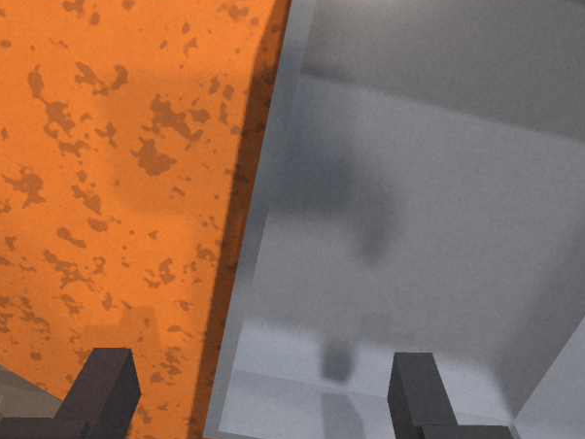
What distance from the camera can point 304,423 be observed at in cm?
18.0

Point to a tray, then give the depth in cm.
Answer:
(424, 223), 16.2 cm

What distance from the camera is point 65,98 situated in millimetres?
148

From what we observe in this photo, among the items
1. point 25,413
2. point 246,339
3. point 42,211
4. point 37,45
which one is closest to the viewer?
point 37,45

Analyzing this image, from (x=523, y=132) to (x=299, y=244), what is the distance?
8.7 cm

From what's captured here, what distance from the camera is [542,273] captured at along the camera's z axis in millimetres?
171

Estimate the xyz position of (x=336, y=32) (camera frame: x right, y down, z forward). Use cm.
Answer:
(1.4, -5.7, 13.4)

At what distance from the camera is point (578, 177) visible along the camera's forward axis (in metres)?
0.15

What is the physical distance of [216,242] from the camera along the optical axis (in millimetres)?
172

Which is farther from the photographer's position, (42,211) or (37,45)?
(42,211)

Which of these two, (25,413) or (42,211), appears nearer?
(42,211)

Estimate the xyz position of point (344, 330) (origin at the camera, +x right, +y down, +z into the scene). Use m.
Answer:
(0.022, 0.048, 0.186)

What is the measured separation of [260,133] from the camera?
0.15 metres

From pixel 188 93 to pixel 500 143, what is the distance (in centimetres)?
10.7

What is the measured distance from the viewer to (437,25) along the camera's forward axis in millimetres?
132

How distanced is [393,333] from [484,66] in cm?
11.0

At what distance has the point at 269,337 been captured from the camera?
0.620 ft

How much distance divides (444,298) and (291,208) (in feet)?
0.24
